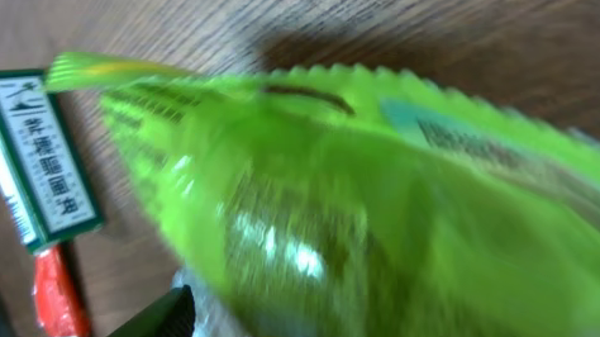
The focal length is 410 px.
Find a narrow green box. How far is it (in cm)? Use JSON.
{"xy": [14, 113], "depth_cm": 20.7}
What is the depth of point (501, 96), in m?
0.090
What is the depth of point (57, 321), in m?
0.268
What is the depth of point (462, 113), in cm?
9.5
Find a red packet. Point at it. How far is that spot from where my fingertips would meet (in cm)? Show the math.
Where the fingertips would meet: at (311, 308), depth ≈ 9.5 cm
Red packet: at (58, 309), depth ≈ 26.6 cm
Forward = object depth - fingertip depth = 26.6 - 9.5 = 17.1 cm
Right of the fingertips ≈ -16.6 cm
Down from the fingertips ≈ 6.5 cm
Distance = sqrt(forward^2 + right^2 + down^2) = sqrt(17.1^2 + (-16.6)^2 + 6.5^2) = 24.7 cm
